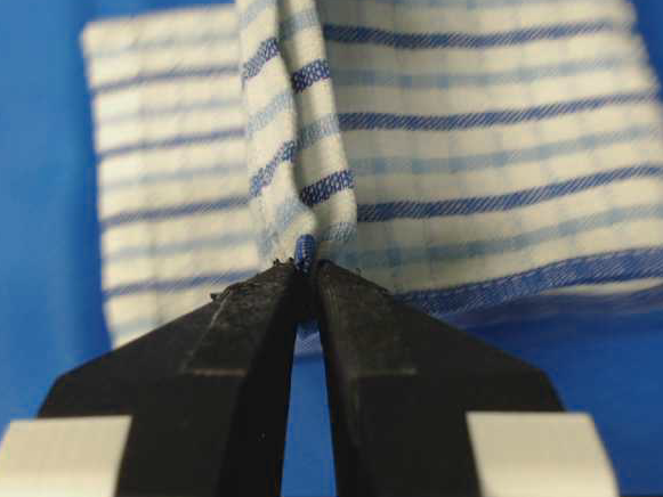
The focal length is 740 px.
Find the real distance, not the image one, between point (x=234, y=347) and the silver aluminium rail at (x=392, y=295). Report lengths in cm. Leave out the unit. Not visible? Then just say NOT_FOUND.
NOT_FOUND
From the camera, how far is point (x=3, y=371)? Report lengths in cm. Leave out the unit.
25.4
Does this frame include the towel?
yes
